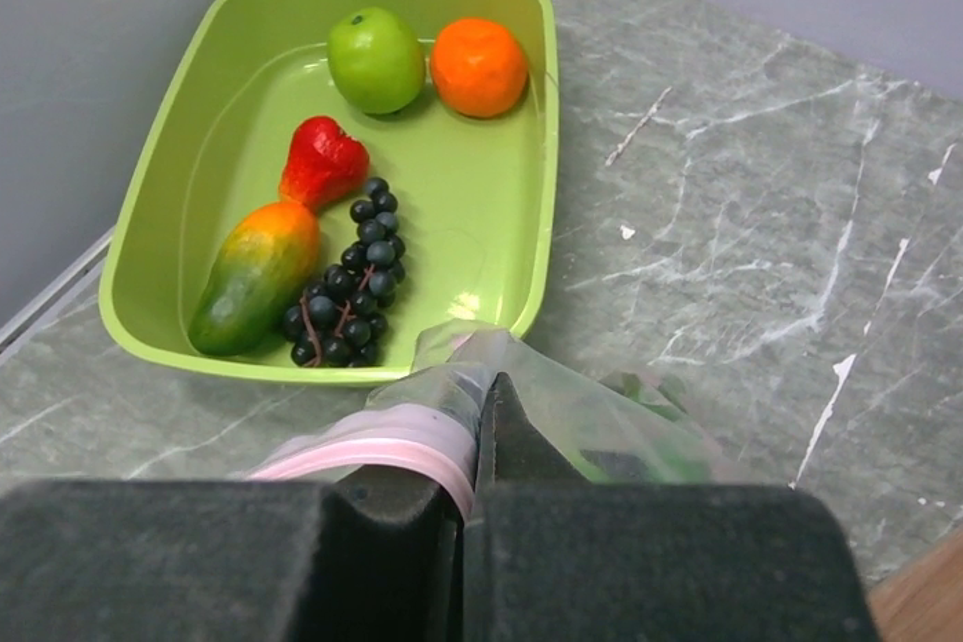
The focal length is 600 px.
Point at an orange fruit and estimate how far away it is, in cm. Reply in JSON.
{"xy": [478, 66], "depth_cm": 47.0}
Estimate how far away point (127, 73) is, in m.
0.47
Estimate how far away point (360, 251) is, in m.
0.42
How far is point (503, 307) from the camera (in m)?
0.43
